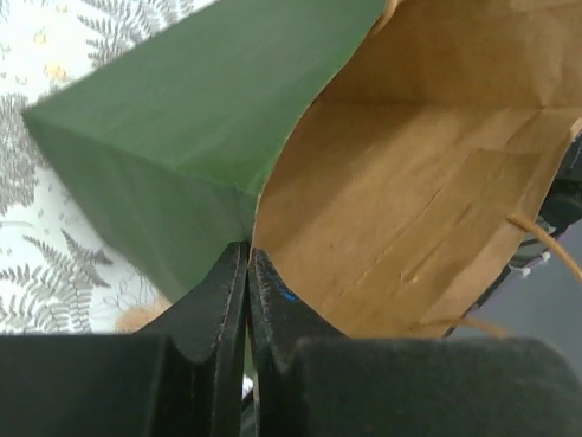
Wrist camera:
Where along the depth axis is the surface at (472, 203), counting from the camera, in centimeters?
27 cm
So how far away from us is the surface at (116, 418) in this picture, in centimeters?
3 cm
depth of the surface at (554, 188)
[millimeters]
459 mm
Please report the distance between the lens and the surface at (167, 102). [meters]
0.20 m
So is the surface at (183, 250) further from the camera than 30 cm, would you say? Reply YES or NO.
NO
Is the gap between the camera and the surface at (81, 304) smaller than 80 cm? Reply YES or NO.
YES
